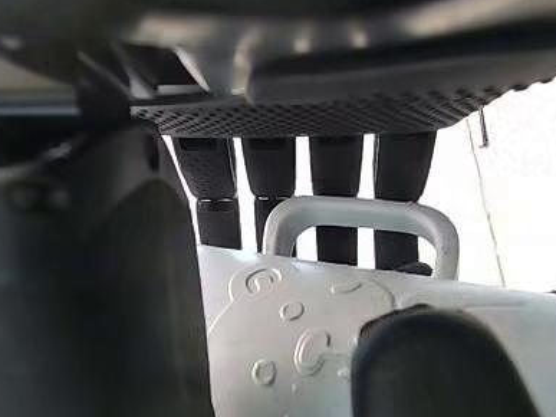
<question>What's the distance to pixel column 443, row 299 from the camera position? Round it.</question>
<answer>Depth: 0.08 meters.</answer>
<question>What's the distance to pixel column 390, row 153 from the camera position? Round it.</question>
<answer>Depth: 0.12 meters.</answer>
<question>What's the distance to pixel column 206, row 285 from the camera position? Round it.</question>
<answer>Depth: 0.09 meters.</answer>
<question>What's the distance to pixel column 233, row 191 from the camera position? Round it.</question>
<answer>Depth: 0.14 meters.</answer>
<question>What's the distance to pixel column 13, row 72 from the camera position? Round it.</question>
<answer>Depth: 0.05 meters.</answer>
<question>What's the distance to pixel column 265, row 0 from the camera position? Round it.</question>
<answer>Depth: 0.05 meters.</answer>
